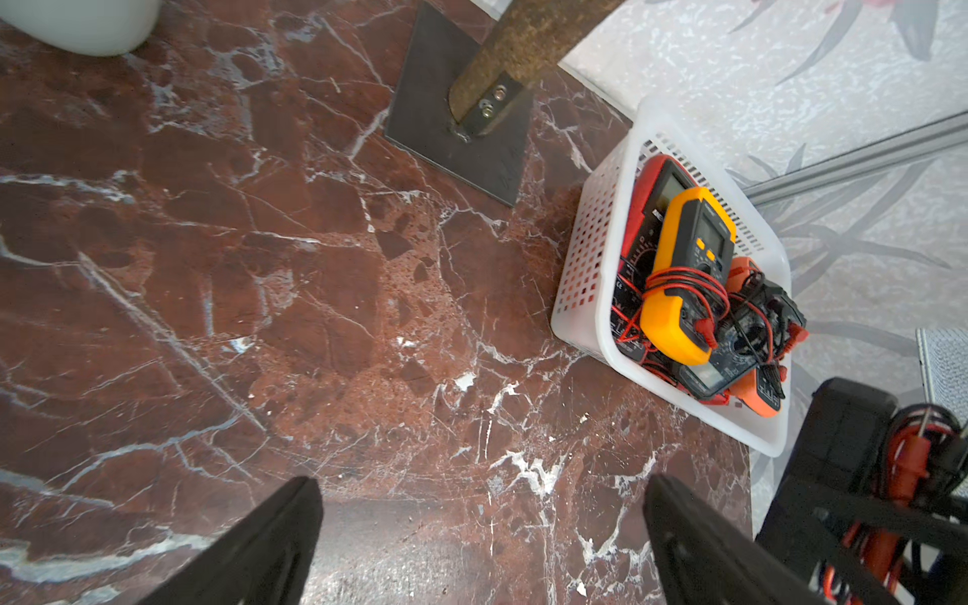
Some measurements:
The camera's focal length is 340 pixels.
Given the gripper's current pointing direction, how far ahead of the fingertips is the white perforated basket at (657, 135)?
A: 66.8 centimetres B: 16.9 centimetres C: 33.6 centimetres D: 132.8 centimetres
C
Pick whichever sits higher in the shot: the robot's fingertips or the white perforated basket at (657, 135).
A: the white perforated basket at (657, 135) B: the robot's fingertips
A
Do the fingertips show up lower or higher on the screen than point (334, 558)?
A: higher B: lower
A
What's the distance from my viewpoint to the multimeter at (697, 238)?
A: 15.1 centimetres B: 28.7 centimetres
B
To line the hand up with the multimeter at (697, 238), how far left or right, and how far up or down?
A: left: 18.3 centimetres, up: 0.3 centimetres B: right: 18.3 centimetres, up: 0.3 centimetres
B
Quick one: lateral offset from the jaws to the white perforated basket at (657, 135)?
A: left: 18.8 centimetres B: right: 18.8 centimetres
B
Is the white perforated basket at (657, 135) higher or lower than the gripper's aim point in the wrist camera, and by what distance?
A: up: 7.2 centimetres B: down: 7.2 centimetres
A
